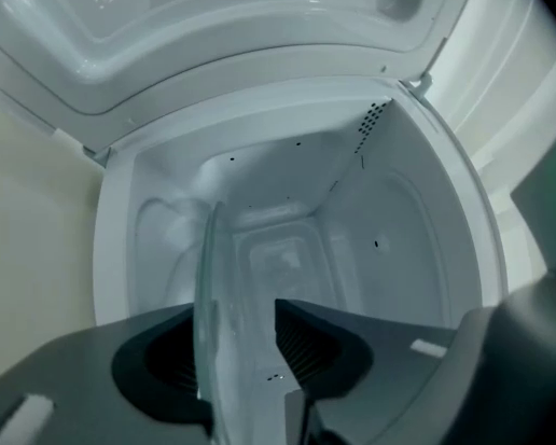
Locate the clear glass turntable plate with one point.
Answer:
(209,275)

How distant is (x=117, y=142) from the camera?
64mm

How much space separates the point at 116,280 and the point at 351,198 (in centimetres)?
22.0

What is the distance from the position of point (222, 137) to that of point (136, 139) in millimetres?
55

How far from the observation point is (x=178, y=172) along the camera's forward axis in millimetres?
101

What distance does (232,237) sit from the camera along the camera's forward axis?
29.8 cm

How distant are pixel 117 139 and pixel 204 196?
0.101 m

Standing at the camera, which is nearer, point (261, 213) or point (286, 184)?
point (286, 184)

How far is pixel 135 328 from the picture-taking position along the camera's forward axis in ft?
0.151

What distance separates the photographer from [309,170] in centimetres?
18.3

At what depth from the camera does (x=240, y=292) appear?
0.291 meters

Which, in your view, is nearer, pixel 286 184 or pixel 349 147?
pixel 349 147

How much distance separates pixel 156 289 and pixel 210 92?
11.6 cm

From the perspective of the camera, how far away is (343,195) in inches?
7.94

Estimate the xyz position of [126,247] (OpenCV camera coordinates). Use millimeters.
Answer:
(-72, 12, 57)

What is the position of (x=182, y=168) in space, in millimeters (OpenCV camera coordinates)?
(-67, -39, 100)

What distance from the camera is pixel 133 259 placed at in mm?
60

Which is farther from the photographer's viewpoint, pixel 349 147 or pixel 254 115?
pixel 349 147
